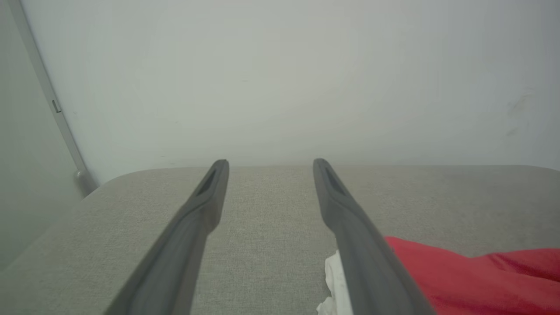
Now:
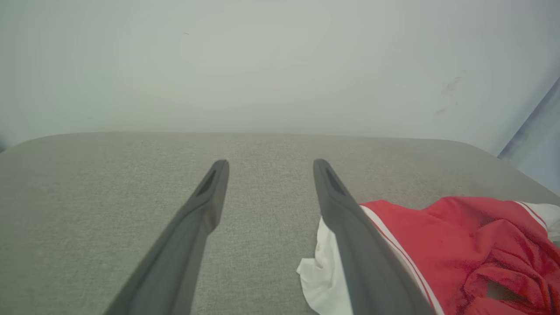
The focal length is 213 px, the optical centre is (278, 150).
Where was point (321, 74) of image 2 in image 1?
[369, 104]
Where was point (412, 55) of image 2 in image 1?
[466, 77]
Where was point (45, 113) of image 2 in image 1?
[129, 153]
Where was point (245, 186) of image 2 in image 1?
[307, 217]
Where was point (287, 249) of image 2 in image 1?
hidden
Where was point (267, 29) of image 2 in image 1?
[315, 69]
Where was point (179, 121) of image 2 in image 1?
[237, 156]
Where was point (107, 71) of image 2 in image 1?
[180, 116]
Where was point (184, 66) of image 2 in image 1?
[243, 107]
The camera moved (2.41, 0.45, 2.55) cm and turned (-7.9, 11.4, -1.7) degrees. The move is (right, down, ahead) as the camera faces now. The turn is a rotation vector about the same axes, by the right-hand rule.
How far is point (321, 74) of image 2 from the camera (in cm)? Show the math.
In image 1: (369, 104)
Lens distortion: small
Corrected for the turn = (369, 104) rotated by (7.9, -11.4, 1.7) degrees = (326, 78)
Disparity in x = 326 - 321 = 5 px, too small to triangulate
Estimated depth: about 60.7 cm
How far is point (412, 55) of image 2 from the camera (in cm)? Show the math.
In image 1: (466, 77)
Lens distortion: too large to triangulate
Estimated depth: about 62.5 cm
